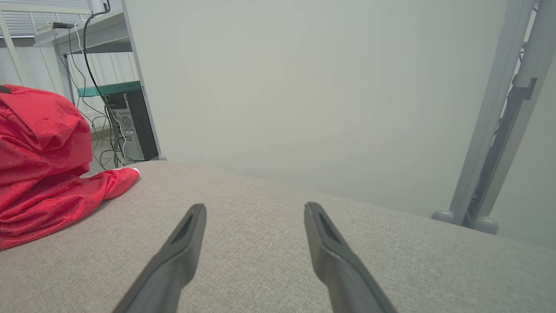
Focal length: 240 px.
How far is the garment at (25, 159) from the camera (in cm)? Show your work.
Physical size ≈ 17.0 cm
Edges: (7, 93), (46, 235)
Size in pixels = √((46 − 7)² + (235 − 93)²) = 147 px
Distance from the camera = focal length × physical size / size in pixels = 240 × 17.0 / 147 = 27.8 cm
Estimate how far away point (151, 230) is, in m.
0.267
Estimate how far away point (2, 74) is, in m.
1.461
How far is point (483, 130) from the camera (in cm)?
41.3
